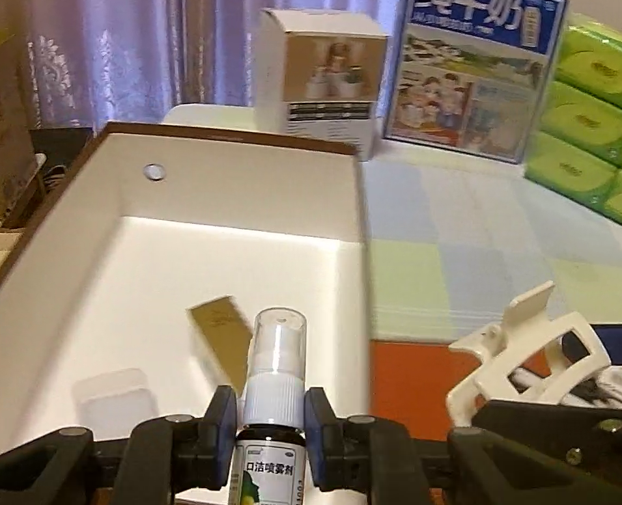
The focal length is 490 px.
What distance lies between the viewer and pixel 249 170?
0.47 metres

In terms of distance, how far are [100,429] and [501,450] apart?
1.047 feet

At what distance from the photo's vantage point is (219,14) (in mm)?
1362

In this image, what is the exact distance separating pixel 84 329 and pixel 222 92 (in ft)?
4.23

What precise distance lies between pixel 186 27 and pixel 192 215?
3.613 feet

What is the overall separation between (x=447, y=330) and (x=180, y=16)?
1.33 metres

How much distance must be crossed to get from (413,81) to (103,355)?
538 millimetres

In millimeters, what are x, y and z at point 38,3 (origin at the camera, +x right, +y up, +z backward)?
(-882, 851, -1281)

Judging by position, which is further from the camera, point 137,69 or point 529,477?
point 137,69

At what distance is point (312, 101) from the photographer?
575 millimetres

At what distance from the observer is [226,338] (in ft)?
1.09

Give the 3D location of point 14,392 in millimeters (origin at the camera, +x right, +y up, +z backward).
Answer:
(-216, -101, -297)

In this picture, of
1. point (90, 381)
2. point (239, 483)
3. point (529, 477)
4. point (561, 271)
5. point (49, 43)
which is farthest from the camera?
point (49, 43)

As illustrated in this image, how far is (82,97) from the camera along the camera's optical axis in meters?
1.55

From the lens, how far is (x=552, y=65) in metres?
0.60

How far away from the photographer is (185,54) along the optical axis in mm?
1417

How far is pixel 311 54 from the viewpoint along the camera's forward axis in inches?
21.02

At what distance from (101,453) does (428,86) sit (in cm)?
66.6

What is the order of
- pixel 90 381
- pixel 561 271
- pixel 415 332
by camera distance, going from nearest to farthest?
1. pixel 90 381
2. pixel 415 332
3. pixel 561 271

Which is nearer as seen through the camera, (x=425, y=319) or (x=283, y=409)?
(x=283, y=409)

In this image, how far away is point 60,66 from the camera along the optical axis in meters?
1.46

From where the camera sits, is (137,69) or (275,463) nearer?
(275,463)

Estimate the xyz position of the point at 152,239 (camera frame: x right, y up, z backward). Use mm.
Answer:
(-165, 14, -488)
